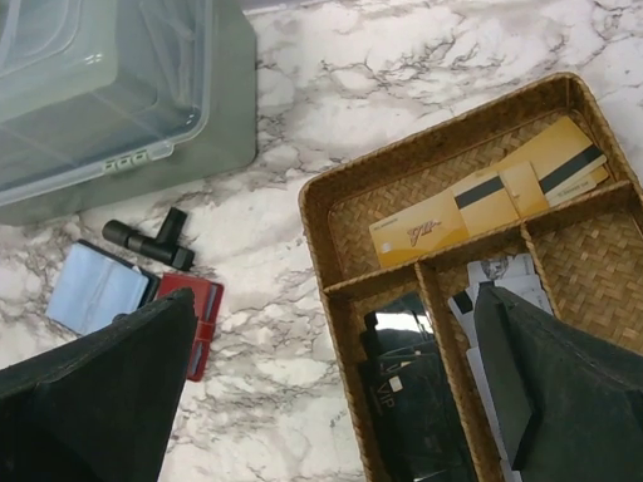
> Depth estimate for the point at (452, 30), please.
48.5 centimetres.
> Need to know the nearer one: the point at (229, 262) or the point at (466, 298).
The point at (466, 298).
> Give me the depth of the point at (215, 398).
50.9 centimetres.
> Can you tell me whether the point at (217, 269) or the point at (476, 453) is closer to the camera?
The point at (476, 453).
